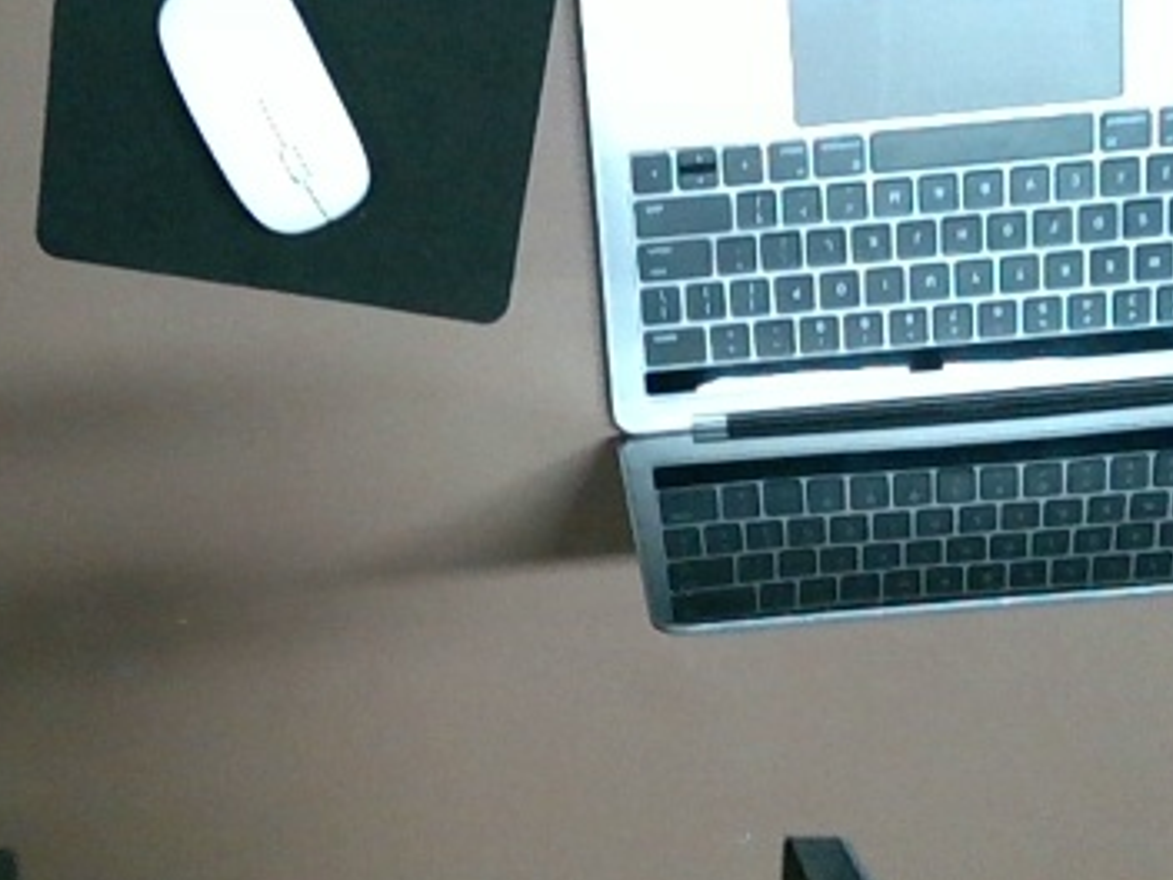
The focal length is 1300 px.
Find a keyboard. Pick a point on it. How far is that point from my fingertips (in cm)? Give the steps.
Where the fingertips would meet: pixel (409, 873), depth ≈ 16.4 cm
Keyboard: pixel (904, 238), depth ≈ 53.9 cm
Ahead = object depth - fingertip depth = 53.9 - 16.4 = 37.5 cm
Right of the fingertips ≈ 18.4 cm
Down from the fingertips ≈ -12.3 cm
Total distance = √(ahead² + right² + down²) = √(37.5² + 18.4² + (-12.3)²) = 43.5 cm
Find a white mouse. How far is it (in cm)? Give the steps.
Location: (254, 78)
Opposite edges: (198, 129), (324, 67)
Span in pixels = √((324 - 198)² + (129 - 67)²) = 140 px
True span ≈ 5.7 cm
Distance = focal length · true span / span in pixels = 1300 · 5.7 / 140 = 52.9 cm
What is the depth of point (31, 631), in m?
0.592
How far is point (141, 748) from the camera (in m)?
0.601
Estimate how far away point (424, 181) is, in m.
0.547
